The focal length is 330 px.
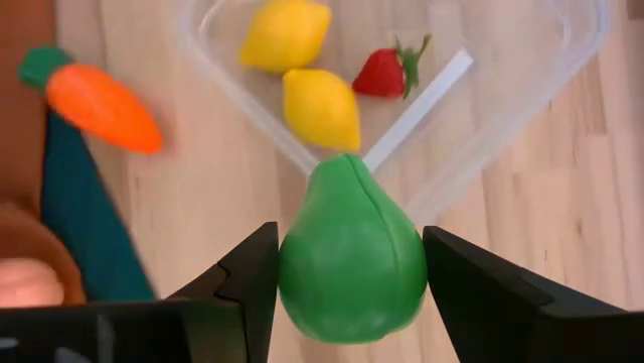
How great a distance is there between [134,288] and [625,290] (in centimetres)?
35.1

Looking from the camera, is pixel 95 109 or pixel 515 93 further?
pixel 515 93

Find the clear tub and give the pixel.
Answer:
[523, 91]

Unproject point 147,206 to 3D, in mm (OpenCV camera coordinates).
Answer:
(-122, 15, 231)

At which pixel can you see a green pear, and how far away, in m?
(350,247), 0.095 m

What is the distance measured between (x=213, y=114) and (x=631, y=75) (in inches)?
11.71

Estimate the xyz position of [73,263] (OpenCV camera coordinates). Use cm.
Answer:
(-17.2, 5.5, 22.6)

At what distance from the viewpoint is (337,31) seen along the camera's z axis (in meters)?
0.229

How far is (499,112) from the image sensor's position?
23.1 cm

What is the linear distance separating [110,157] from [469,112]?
25.7 cm

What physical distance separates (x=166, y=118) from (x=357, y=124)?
0.135 meters

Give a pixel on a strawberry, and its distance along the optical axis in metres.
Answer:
[384,74], 0.207 metres

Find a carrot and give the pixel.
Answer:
(101, 103)

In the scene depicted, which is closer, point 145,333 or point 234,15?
point 145,333

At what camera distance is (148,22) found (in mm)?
229

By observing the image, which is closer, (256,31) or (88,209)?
(256,31)

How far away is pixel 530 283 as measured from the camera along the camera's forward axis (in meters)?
0.068

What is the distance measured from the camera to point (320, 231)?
99 millimetres

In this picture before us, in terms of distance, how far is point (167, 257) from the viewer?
23.1 cm

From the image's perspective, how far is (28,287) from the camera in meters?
0.198

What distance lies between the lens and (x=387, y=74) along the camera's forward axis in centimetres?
20.6
